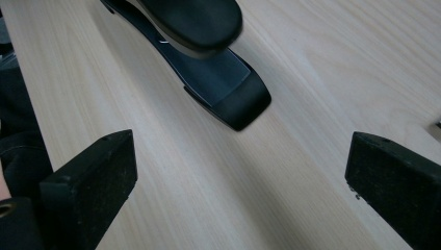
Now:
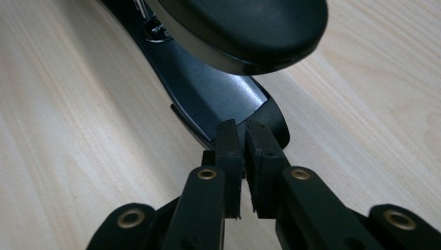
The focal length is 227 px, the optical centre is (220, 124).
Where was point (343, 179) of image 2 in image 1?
[303, 158]
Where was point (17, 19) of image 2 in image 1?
[82, 31]
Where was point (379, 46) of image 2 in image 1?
[359, 46]
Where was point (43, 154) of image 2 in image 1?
[98, 128]
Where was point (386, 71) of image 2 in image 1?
[361, 69]
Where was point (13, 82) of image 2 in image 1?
[80, 78]
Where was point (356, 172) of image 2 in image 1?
[315, 153]
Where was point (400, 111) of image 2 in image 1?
[366, 106]
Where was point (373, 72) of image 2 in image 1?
[349, 70]
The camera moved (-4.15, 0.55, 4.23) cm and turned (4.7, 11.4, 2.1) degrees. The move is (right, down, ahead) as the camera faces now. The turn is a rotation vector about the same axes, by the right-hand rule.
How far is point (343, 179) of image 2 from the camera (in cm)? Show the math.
In image 1: (303, 158)
Lens distortion: small
Corrected for the turn = (303, 158) rotated by (-4.7, -11.4, -2.1) degrees = (257, 173)
Shift in x = 257 - 343 = -86 px
Pixels from centre = 257 - 220 = 37 px
Depth = (focal length · move right - pixels from centre · move ahead) / shift = (227 · (-4.15) - 37 · 4.23) / (-86) = (-942.05 - 156.51) / (-86) = -1098.56 / (-86) = 12.8 cm
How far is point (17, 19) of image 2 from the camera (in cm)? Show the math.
In image 1: (82, 31)
Lens distortion: small
Corrected for the turn = (82, 31) rotated by (-4.7, -11.4, -2.1) degrees = (13, 46)
Shift in y = 46 - 19 = 27 px
Pixels from centre = 46 - 124 = -78 px
Depth = (focal length · move down - pixels from centre · move ahead) / shift = (227 · 0.55 - (-78) · 4.23) / 27 = (124.85 - (-329.94)) / 27 = 454.79 / 27 = 16.8 cm
